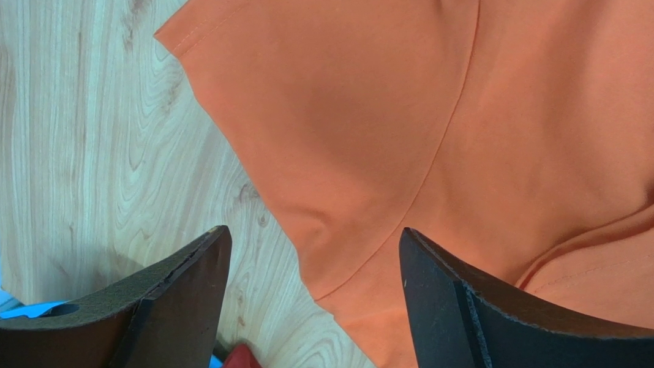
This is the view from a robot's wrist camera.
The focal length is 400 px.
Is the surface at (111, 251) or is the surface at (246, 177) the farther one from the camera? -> the surface at (111, 251)
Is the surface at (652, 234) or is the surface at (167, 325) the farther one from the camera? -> the surface at (652, 234)
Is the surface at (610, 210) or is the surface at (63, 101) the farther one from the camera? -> the surface at (63, 101)
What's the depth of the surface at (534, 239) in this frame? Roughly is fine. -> approx. 20 centimetres
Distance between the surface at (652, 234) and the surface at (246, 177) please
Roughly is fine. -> approx. 21 centimetres
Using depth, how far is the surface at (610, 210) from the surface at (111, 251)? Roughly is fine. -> approx. 35 centimetres
